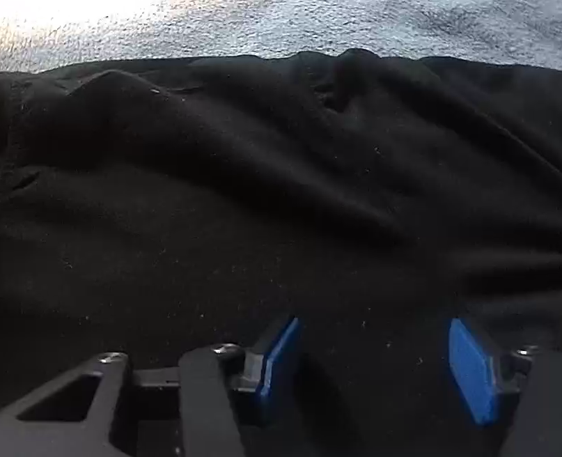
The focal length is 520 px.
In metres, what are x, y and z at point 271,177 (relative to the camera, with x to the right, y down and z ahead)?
(-0.003, -0.018, 0.191)

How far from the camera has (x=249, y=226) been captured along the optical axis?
185 millimetres

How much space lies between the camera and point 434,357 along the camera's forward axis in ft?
0.550

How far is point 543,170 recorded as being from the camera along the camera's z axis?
203 millimetres

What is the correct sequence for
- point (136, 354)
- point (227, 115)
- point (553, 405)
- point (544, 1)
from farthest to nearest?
point (544, 1) > point (227, 115) > point (136, 354) > point (553, 405)

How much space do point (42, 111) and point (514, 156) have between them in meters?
0.200

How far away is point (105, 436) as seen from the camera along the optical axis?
7.3 cm

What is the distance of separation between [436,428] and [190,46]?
0.631ft

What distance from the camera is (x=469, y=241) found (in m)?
0.189

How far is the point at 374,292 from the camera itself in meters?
0.177

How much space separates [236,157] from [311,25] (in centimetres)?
9.7

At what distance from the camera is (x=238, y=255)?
0.586 feet

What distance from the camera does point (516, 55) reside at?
0.831 ft

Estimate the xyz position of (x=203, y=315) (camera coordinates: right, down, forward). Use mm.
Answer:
(-26, 28, 167)

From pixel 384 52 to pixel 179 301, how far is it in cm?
15.6

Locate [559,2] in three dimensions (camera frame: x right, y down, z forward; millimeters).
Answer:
(180, -153, 287)

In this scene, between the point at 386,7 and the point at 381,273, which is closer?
the point at 381,273

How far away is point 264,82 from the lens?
0.213m

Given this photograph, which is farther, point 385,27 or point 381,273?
point 385,27

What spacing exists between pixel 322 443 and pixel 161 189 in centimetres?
10.4

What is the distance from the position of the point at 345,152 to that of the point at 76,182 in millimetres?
105

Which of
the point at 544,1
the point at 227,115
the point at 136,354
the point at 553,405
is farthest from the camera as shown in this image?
the point at 544,1

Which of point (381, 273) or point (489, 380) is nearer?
point (489, 380)
